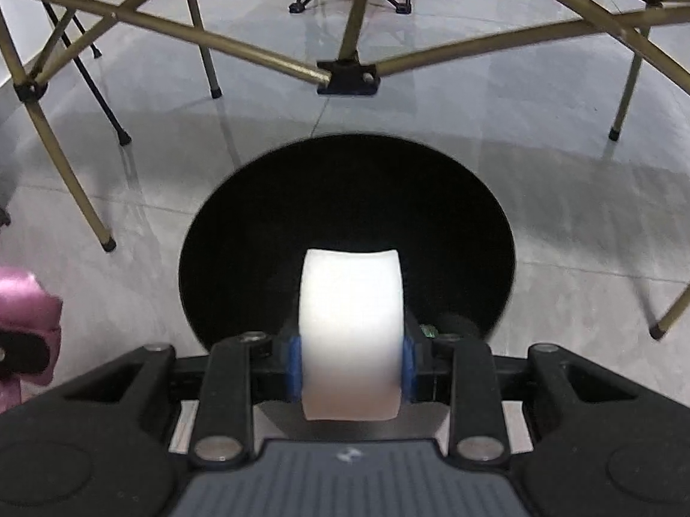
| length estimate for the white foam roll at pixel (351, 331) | 5 centimetres |
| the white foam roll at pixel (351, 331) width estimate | 3 centimetres |
